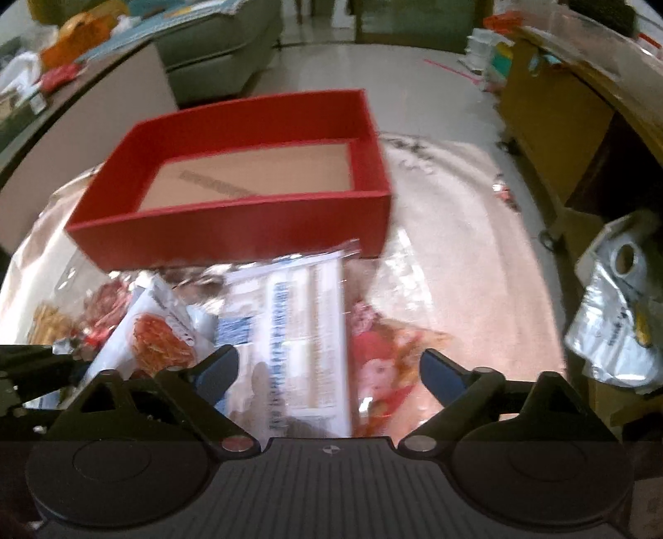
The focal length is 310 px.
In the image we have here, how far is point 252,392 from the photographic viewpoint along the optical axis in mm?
158

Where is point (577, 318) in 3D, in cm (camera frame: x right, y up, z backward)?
(36.0, -5.5, -34.4)

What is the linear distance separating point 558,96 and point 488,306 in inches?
21.02

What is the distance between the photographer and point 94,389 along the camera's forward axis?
0.063 meters

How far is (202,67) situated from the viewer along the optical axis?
2.153 feet

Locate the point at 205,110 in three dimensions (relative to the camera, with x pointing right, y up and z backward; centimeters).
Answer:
(-14.5, 19.6, -29.7)

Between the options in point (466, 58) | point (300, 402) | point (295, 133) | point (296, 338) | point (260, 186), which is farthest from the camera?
point (466, 58)

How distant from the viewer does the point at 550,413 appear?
0.186 feet

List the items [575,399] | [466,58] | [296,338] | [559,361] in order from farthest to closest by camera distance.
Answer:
[466,58], [559,361], [296,338], [575,399]

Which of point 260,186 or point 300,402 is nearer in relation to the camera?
point 300,402

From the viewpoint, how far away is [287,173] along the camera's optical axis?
1.029 ft

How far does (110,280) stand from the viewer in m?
0.250

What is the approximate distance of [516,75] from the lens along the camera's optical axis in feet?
1.773

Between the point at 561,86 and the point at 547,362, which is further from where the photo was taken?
the point at 561,86

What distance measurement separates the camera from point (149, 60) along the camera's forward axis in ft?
1.610

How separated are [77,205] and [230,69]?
2.308 feet

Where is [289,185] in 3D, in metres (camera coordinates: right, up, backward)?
(-0.043, 0.097, -0.303)

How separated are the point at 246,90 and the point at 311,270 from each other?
3.835 ft

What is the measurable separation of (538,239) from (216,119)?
2.211 feet

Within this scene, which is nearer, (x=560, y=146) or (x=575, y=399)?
(x=575, y=399)

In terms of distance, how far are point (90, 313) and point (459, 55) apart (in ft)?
6.266

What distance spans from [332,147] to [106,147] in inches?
18.05

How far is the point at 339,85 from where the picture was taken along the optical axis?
1013 mm
